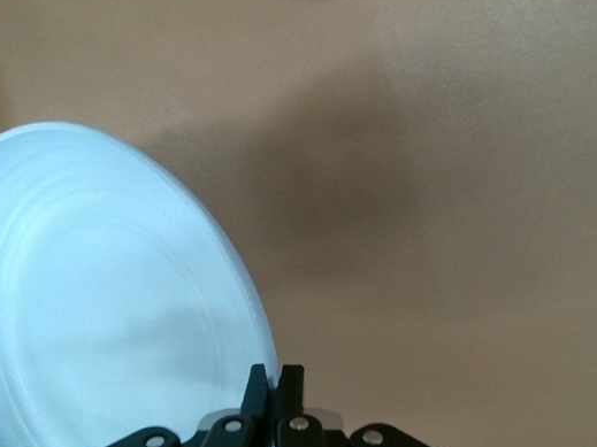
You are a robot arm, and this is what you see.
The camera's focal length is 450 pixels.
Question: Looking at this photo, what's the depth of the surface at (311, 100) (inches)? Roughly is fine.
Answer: About 12 in from the camera.

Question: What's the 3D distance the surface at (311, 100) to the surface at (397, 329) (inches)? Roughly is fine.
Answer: Just about 7 in.

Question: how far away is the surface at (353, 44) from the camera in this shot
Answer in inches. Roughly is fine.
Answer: Roughly 12 in.

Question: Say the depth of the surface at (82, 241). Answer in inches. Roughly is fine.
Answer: Maybe 8 in.

